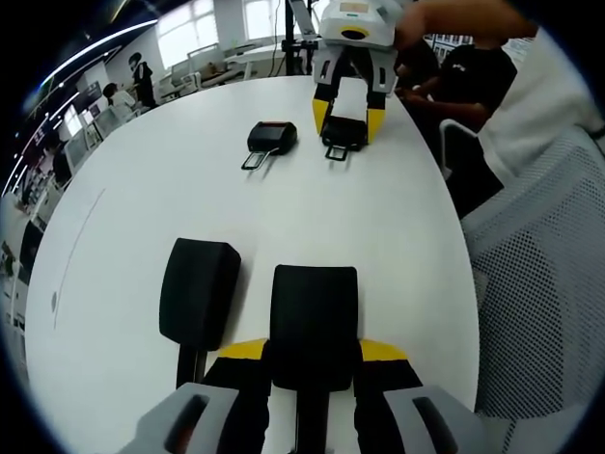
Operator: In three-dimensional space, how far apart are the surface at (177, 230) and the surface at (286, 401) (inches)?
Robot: 6.8in
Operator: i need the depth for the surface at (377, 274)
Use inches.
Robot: 5.6in
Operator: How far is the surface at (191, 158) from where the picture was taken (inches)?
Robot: 9.3in
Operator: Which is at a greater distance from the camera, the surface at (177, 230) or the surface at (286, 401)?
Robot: the surface at (177, 230)
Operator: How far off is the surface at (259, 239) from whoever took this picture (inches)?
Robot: 6.4in
